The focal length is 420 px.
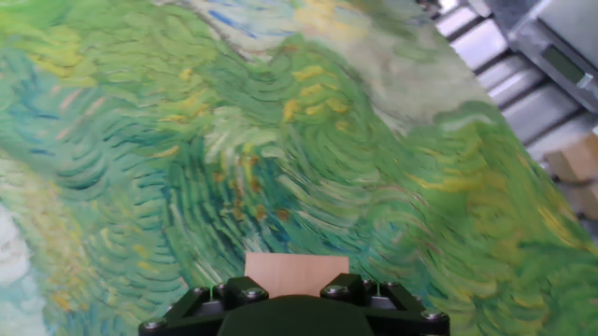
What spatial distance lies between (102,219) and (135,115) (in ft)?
0.339

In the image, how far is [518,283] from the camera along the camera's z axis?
37.4cm

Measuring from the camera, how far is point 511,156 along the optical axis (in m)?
0.379

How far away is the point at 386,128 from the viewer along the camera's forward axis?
38.7cm

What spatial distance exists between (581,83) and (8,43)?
53.4cm

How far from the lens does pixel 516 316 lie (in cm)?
37.3

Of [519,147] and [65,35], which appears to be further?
[65,35]

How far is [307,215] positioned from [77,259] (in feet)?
0.726

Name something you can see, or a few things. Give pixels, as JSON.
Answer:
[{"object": "held cube", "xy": [295, 273]}]

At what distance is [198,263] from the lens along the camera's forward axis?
392 millimetres

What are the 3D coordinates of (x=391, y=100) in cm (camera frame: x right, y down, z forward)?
(8.4, -5.8, 38.8)

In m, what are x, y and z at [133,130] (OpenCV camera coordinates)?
(-0.160, -0.032, 0.402)

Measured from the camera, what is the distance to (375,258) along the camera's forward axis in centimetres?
37.9

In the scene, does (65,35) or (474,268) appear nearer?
(474,268)

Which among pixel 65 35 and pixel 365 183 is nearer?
pixel 365 183

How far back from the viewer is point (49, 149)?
40.6cm

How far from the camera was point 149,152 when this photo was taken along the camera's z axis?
15.76 inches

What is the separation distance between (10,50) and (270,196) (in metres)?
0.294
